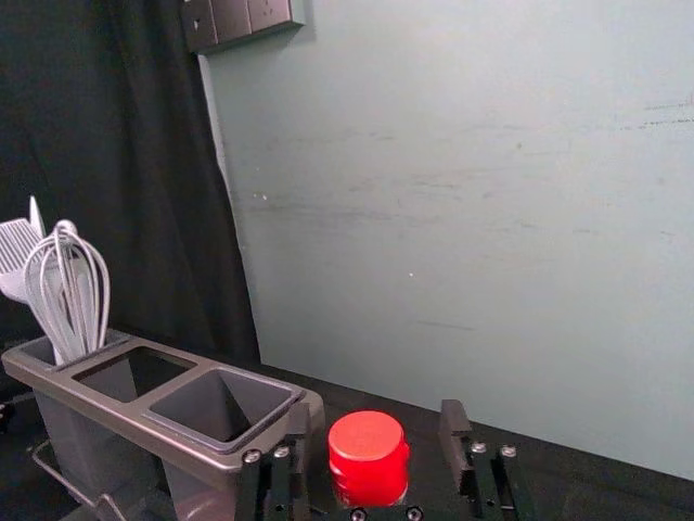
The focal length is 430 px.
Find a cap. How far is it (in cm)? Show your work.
Pixel: (367, 444)
Endpoints: (329, 459), (409, 459)
Size in the image = 409 - 329 = 80 px
Actual size ~ 3.1 cm
Distance from the camera = focal length * actual size / size in the image = 430 * 3.1 / 80 = 16.7 cm
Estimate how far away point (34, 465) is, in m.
0.419
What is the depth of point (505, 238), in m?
0.650
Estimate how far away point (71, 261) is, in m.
0.275
